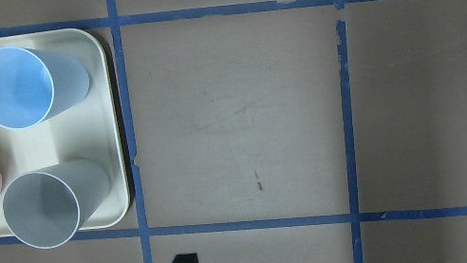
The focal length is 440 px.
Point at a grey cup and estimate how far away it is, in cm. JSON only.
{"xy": [46, 205], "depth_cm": 47.1}
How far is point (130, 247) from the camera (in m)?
0.51
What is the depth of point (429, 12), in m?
0.45
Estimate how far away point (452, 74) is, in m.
0.46
